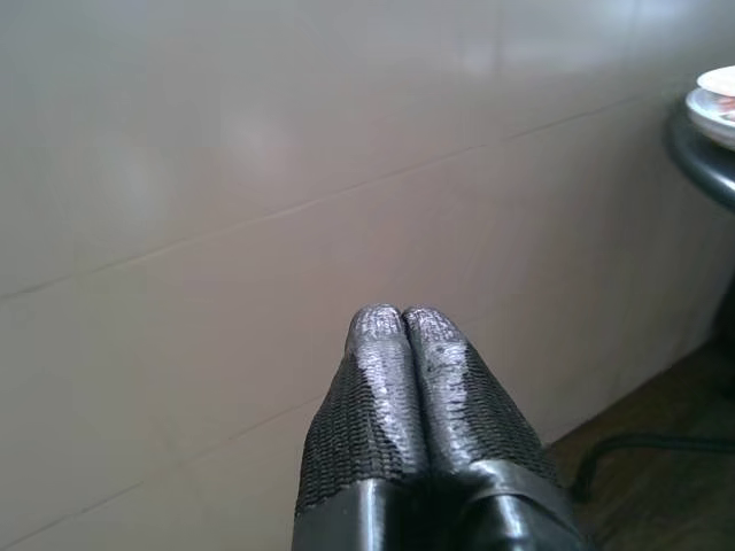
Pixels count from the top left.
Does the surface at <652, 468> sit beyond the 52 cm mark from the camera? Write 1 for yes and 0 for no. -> 1
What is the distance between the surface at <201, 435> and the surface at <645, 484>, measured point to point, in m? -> 0.82 m
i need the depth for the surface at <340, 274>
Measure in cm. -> 44 cm
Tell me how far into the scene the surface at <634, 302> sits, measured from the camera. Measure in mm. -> 822 mm
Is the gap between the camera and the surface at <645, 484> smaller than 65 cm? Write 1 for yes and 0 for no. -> 0
